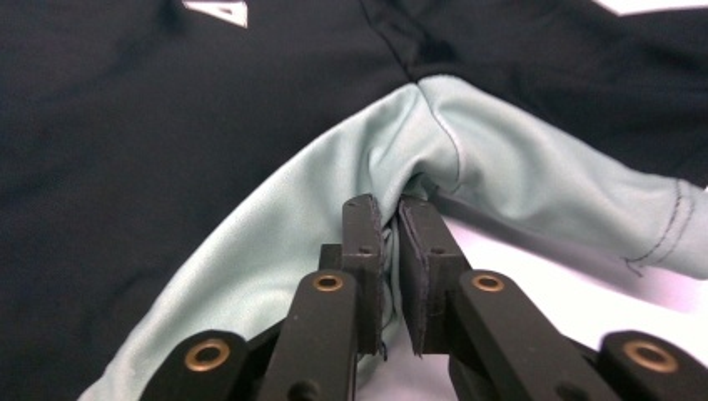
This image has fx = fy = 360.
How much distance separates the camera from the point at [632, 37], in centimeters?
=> 11.7 centimeters.
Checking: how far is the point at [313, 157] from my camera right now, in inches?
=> 3.5 inches.
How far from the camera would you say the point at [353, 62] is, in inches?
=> 4.3 inches.
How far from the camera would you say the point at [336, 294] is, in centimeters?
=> 6.5 centimeters.
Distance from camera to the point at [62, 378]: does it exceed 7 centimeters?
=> Yep.
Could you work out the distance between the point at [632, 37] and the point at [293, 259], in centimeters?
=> 12.8 centimeters.
